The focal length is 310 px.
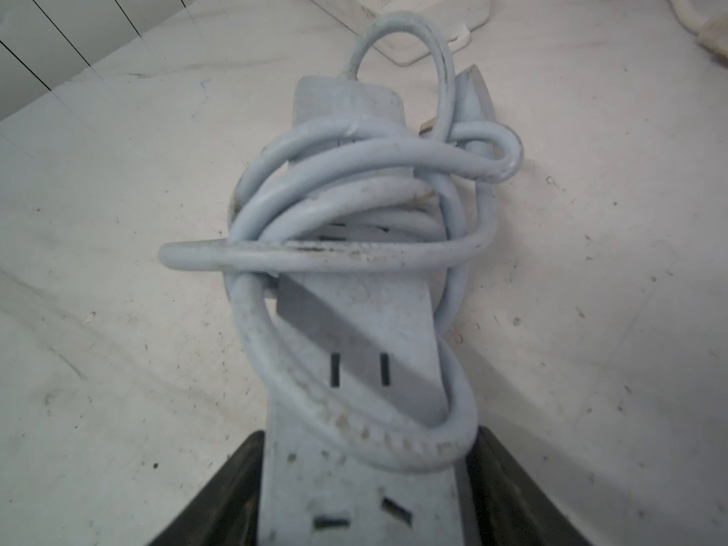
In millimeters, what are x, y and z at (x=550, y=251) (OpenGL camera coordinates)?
(77, 8, -125)

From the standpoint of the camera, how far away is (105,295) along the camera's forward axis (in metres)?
0.177

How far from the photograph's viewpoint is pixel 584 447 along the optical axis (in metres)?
0.091

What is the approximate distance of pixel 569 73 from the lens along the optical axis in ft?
0.582

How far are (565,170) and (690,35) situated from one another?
12.0 centimetres

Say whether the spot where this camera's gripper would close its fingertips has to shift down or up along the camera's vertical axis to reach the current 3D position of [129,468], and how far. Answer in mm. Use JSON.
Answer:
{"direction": "down", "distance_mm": 22}

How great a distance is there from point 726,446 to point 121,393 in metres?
0.220

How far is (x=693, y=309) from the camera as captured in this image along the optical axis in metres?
0.102

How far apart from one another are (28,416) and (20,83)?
0.494 meters

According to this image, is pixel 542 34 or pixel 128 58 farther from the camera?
pixel 128 58

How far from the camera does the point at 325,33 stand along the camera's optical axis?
287mm

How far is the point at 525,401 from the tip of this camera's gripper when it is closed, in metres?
0.054

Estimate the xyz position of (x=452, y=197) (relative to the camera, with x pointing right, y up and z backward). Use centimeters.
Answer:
(2.8, 2.2, -9.6)

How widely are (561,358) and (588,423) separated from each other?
1.9cm

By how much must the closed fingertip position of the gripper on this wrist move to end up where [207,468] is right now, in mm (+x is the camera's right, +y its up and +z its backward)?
(-60, -18, -20)

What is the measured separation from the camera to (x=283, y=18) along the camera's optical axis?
1.089ft

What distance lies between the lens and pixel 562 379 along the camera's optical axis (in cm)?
10.1

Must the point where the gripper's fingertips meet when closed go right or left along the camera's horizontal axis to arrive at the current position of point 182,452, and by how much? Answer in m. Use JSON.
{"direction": "left", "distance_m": 0.073}

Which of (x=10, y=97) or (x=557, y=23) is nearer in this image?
(x=557, y=23)

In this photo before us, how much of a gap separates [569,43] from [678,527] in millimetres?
232

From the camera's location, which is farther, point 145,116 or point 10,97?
point 10,97

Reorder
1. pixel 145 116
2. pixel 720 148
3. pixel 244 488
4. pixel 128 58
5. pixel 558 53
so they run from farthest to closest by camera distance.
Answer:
pixel 128 58, pixel 145 116, pixel 558 53, pixel 720 148, pixel 244 488

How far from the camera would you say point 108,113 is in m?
0.314

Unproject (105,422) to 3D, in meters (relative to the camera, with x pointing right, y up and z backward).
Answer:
(-0.113, -0.061, -0.135)

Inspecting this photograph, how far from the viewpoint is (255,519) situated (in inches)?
3.21

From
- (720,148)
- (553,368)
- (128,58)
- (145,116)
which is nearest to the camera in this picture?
(553,368)

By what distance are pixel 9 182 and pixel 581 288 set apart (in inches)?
17.80
